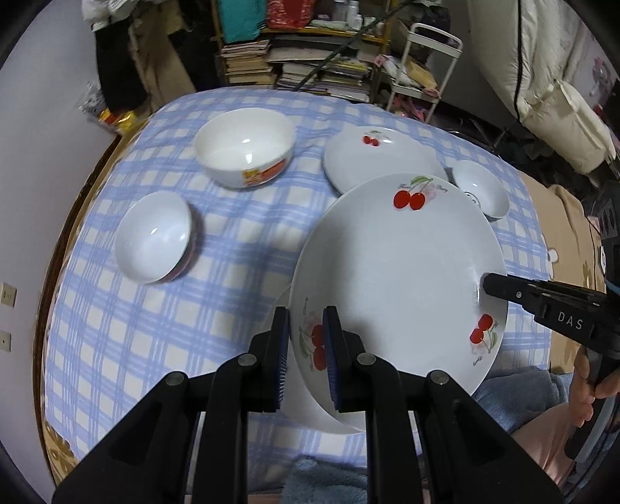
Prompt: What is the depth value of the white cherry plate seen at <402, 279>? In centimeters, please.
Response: 16.8

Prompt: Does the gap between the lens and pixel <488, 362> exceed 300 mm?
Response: No.

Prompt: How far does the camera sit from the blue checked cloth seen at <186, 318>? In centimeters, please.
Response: 24.5

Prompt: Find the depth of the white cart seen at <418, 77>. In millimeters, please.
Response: 614

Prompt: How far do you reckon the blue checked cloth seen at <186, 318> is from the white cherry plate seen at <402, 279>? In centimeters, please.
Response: 23.1

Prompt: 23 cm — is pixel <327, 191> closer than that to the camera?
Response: No.

